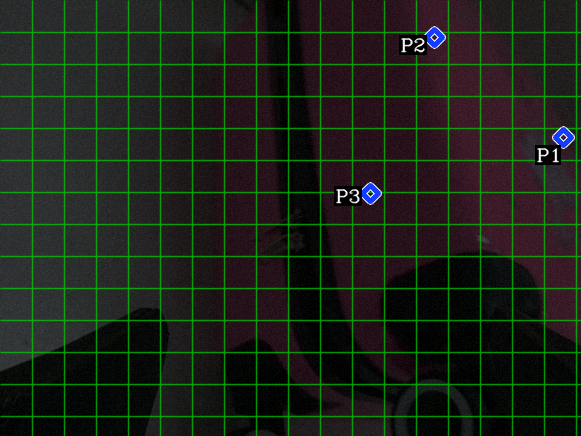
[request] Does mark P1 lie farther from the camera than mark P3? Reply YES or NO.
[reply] YES
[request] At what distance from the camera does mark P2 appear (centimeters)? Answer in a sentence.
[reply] Mark P2 appears at a camera distance of 36.6 cm.
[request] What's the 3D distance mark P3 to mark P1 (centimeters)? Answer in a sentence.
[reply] Mark P3 and mark P1 are 38.3 cm apart.
